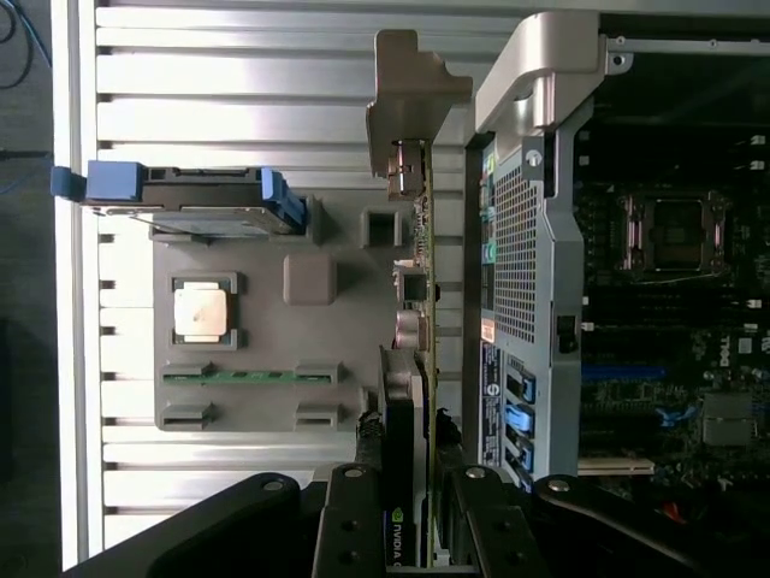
<question>I'd like to know the width of the CPU socket at (675, 228).</question>
<answer>About 8.8 centimetres.</answer>
<question>Report the depth value at the CPU socket at (675, 228).</question>
<answer>39.9 centimetres.</answer>
